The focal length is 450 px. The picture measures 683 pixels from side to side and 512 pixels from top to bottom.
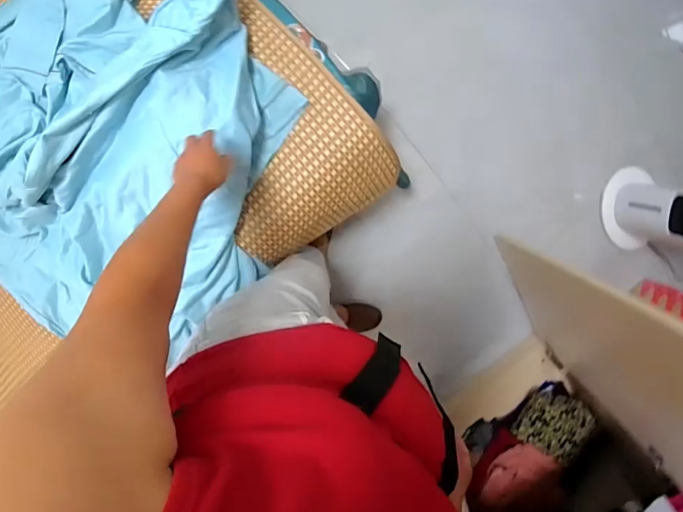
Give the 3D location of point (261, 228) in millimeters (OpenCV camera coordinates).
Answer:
(-156, -55, 863)

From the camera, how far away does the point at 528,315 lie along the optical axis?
4.362ft

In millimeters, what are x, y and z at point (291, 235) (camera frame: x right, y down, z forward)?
(-101, -42, 896)

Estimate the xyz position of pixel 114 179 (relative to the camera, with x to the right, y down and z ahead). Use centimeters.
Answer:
(-41.6, -14.3, 74.2)

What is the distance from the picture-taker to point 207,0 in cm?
65.1

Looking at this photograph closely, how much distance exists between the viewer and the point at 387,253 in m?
1.367

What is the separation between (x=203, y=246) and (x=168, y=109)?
258mm

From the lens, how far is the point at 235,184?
2.522 feet

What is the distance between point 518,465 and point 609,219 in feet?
2.658

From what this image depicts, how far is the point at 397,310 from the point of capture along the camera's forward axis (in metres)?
1.378

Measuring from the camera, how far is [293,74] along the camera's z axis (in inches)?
31.42

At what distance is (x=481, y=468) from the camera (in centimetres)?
122.4

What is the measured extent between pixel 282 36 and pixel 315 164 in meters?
0.261

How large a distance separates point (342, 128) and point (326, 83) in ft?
0.302

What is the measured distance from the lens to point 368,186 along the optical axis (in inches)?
35.28

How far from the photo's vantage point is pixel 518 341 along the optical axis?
53.64 inches
